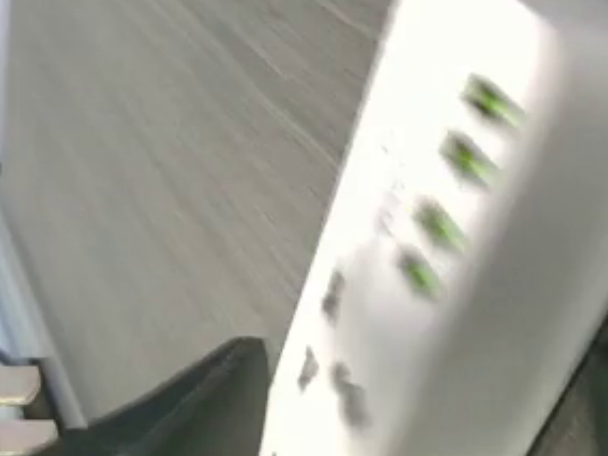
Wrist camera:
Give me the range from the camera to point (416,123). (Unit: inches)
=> roughly 5.4 inches
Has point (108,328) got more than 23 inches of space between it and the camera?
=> no
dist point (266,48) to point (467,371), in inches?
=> roughly 5.8 inches
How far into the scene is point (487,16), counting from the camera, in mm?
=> roughly 120 millimeters
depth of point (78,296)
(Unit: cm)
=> roughly 45.0 centimeters
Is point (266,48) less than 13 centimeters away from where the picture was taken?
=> no
